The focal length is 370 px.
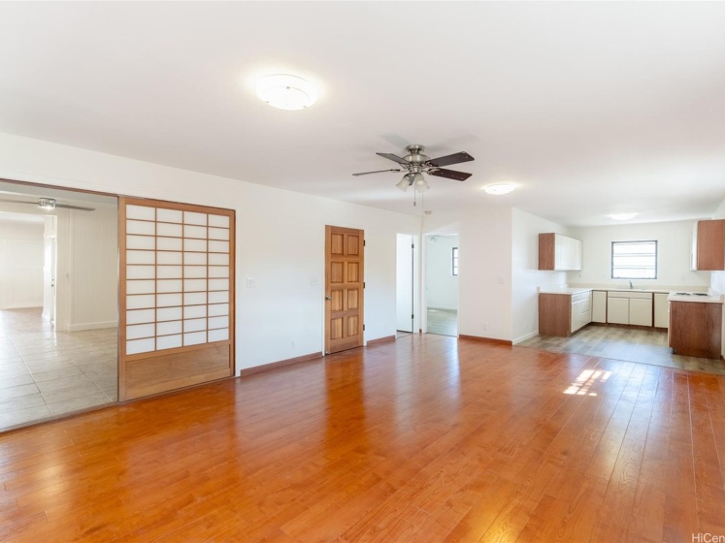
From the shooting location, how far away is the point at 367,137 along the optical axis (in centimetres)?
307

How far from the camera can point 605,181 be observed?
4.55 meters

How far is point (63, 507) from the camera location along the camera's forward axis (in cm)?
215

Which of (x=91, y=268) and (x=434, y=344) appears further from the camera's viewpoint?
(x=91, y=268)

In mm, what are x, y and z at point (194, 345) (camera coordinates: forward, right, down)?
(4422, -1973, 874)

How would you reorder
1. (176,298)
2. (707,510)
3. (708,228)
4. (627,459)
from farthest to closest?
(708,228) > (176,298) > (627,459) > (707,510)

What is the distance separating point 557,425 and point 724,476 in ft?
3.44

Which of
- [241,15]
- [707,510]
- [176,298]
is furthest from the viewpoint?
[176,298]

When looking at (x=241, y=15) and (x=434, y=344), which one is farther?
(x=434, y=344)

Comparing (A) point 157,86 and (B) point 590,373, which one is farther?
(B) point 590,373

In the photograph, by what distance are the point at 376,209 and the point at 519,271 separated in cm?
285

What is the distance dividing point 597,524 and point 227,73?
3.18m

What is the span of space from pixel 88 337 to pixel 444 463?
24.4 feet

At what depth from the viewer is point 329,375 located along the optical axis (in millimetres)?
4777

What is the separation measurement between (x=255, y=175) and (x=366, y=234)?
2559 mm

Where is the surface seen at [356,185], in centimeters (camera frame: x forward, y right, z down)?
(488, -7, -112)

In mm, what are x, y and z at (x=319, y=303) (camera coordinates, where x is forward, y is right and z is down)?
(5775, -655, 502)

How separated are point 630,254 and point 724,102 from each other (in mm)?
7772

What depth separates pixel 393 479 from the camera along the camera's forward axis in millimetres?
2422

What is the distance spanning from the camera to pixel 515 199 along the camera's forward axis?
5.79 metres

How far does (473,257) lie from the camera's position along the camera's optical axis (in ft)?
22.9

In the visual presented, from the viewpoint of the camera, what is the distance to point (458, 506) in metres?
2.14

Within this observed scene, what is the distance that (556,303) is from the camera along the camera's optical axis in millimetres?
7301
